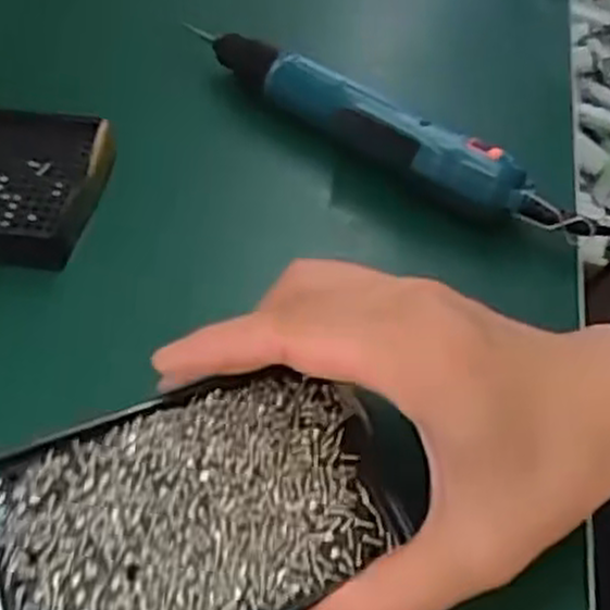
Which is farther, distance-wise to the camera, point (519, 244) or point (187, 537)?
point (519, 244)

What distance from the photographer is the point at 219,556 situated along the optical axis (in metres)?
0.29

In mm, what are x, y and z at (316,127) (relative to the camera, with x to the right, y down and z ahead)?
(7, -98, 453)

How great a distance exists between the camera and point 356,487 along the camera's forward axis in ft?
1.02

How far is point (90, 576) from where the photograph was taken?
0.933 feet

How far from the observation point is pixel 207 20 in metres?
0.75

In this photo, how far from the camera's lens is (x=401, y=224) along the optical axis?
43.6 centimetres

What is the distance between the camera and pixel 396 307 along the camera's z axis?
0.918ft

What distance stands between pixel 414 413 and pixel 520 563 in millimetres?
57

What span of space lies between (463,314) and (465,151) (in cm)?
14.8

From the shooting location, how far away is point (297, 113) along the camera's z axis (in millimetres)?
459

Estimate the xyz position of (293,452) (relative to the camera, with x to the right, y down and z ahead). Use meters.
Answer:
(-0.005, 0.054, 0.315)

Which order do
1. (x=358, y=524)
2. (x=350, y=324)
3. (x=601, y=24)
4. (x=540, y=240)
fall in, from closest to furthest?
1. (x=350, y=324)
2. (x=358, y=524)
3. (x=540, y=240)
4. (x=601, y=24)

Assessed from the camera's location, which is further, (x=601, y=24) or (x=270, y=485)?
(x=601, y=24)

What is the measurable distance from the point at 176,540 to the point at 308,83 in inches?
10.27

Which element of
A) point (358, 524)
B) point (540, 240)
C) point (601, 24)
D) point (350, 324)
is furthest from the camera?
point (601, 24)

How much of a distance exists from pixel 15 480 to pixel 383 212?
0.733ft

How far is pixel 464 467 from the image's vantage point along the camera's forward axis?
0.27 meters

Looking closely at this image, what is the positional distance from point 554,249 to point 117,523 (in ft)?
0.84

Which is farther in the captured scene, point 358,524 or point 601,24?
point 601,24

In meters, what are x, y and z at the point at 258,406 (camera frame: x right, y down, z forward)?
(-0.018, 0.038, 0.323)

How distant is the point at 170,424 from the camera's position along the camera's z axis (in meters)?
0.31

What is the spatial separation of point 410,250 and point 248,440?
0.17 metres
